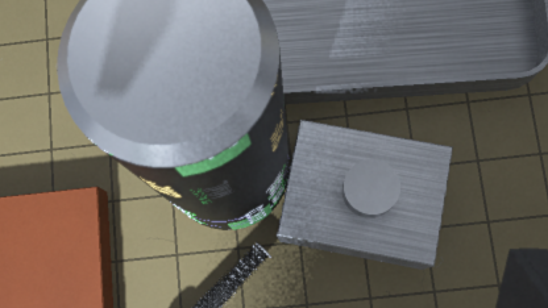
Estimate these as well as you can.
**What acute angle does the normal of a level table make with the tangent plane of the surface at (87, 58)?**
Around 90 degrees.

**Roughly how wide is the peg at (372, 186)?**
Around 0.8 inches.

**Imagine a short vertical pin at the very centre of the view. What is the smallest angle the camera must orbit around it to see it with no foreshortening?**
Around 76 degrees.

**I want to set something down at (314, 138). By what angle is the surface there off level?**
Around 0 degrees.

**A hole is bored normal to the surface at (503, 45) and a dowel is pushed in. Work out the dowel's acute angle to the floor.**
Around 90 degrees.

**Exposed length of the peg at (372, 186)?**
Around 0.4 inches.

